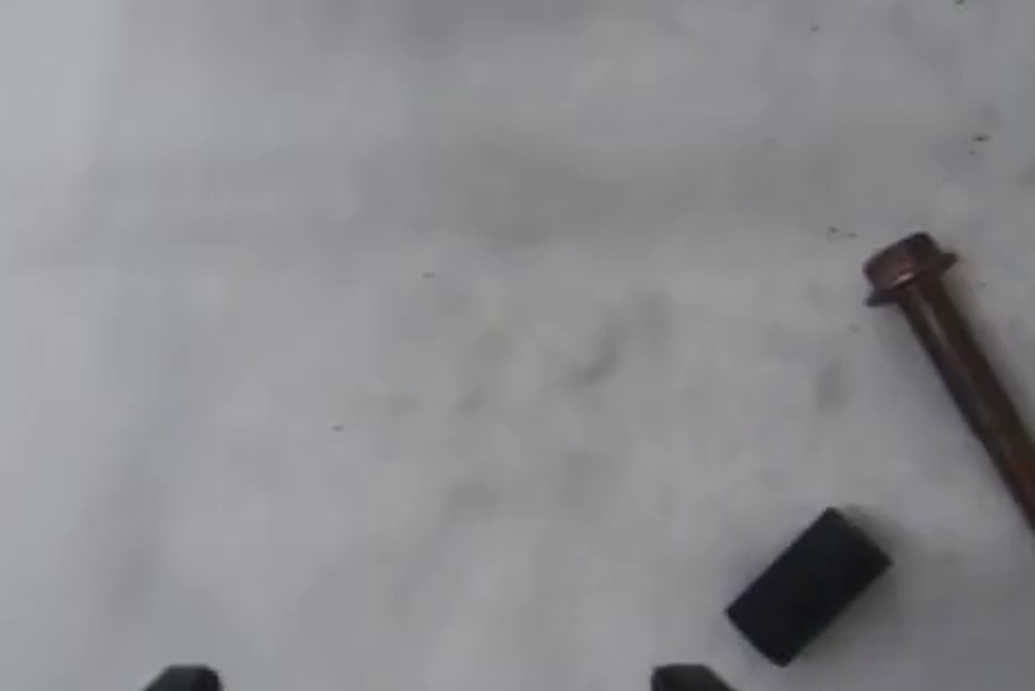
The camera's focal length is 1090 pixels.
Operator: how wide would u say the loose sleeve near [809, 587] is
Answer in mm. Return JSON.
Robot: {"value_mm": 17}
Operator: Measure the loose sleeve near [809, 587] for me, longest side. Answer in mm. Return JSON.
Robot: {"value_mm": 34}
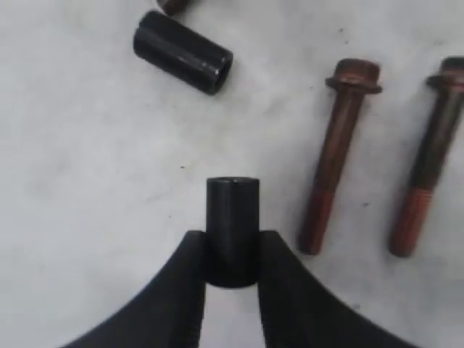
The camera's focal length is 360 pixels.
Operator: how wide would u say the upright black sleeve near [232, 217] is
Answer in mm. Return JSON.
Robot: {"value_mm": 17}
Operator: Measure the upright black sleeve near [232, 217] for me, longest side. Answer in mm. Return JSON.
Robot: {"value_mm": 34}
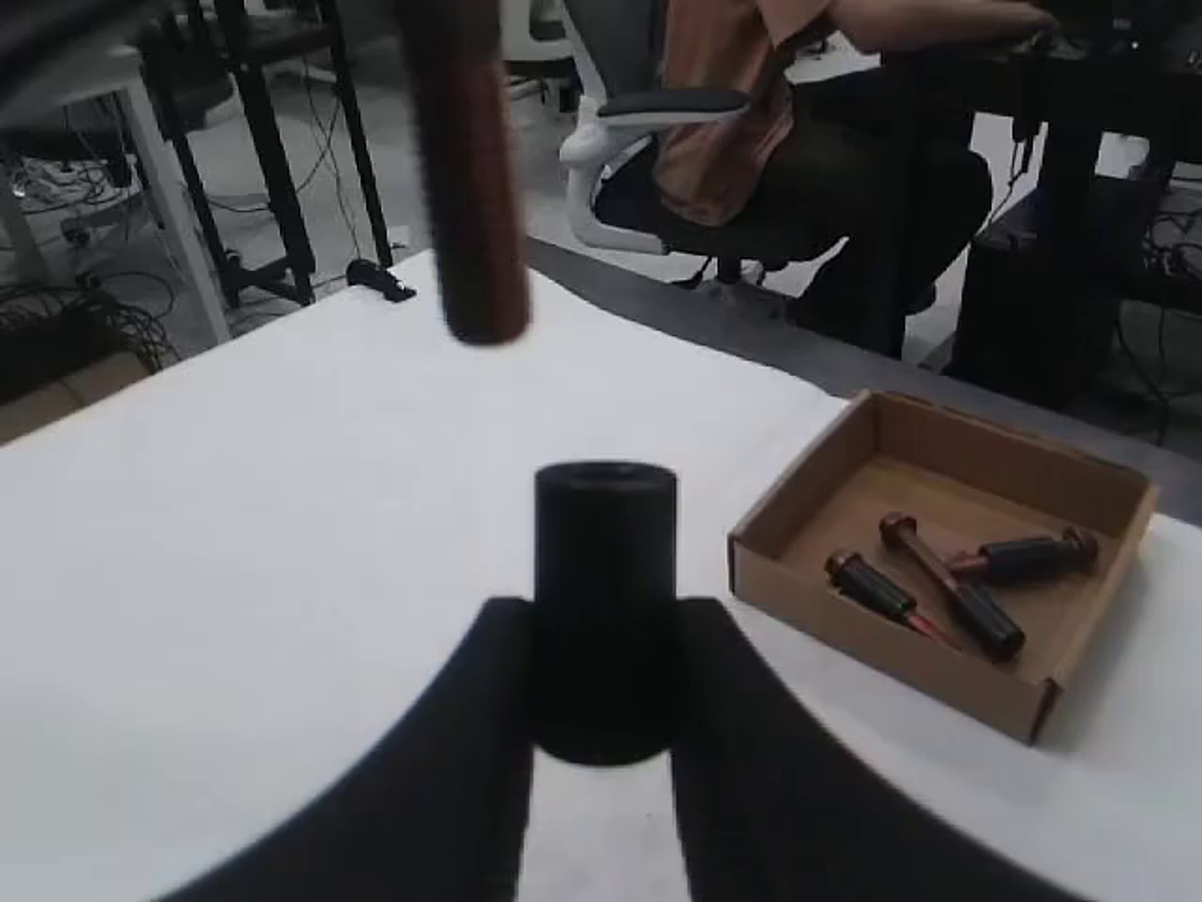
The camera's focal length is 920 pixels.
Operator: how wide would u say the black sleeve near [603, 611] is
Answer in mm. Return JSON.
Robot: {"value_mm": 18}
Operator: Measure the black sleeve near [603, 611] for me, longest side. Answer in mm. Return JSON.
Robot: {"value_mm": 37}
